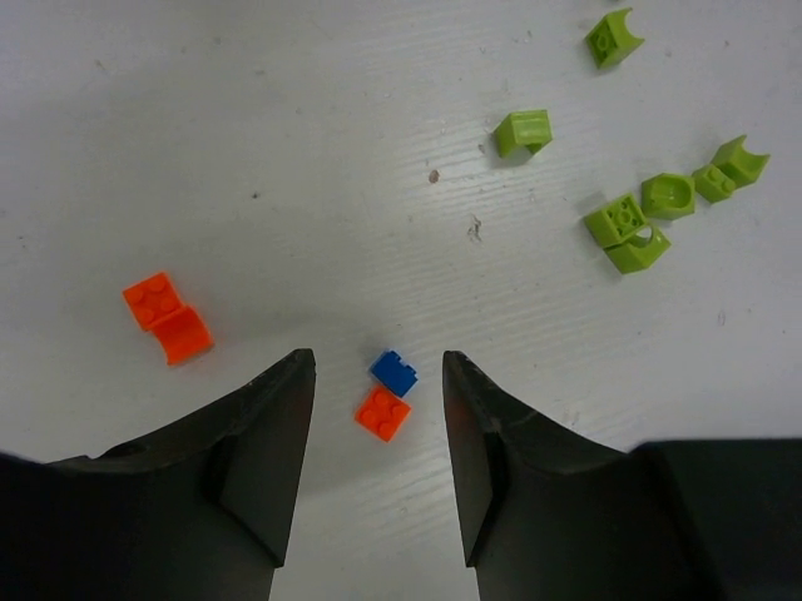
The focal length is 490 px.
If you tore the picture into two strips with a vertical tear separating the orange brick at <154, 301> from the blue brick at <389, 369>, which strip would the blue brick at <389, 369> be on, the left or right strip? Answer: Right.
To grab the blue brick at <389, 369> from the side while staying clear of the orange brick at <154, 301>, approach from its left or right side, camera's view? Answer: Right.
